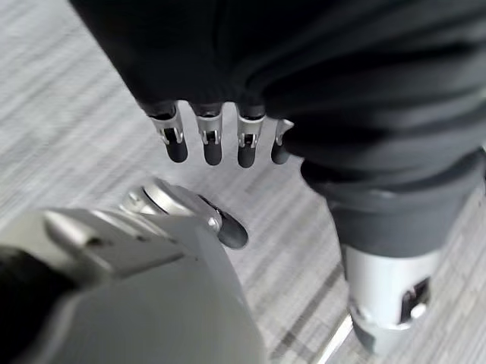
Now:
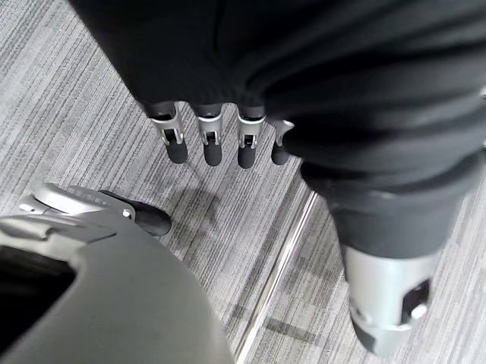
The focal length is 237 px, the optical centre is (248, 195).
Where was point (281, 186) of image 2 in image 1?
hidden
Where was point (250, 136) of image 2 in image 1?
on the gripper
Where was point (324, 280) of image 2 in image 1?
hidden
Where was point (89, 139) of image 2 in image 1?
hidden
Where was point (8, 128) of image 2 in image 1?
hidden
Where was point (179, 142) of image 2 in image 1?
on the gripper
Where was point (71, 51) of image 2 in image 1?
hidden
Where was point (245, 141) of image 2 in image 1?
on the gripper
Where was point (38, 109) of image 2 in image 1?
hidden
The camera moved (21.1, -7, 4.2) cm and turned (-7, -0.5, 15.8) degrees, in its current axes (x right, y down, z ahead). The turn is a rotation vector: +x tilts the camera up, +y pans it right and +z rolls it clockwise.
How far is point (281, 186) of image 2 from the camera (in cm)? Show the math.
Match in image 1: hidden, so can't triangulate
Depth by eye: about 67.5 cm
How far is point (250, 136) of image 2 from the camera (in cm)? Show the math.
Match in image 1: it moves with the camera, so can't triangulate
Depth by eye: about 21.3 cm
